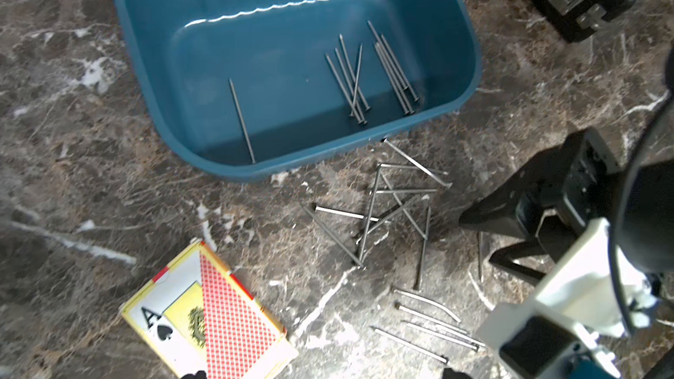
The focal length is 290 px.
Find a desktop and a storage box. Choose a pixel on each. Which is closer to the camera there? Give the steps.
Desktop: at (27, 192), depth: about 20.9 cm
Storage box: at (258, 41), depth: about 26.1 cm
Comparison: 20.9 < 26.1
Answer: desktop
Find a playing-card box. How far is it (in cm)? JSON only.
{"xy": [209, 322], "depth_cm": 20.5}
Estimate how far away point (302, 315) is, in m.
0.24
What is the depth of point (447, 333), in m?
0.26
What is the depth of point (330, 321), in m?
0.24
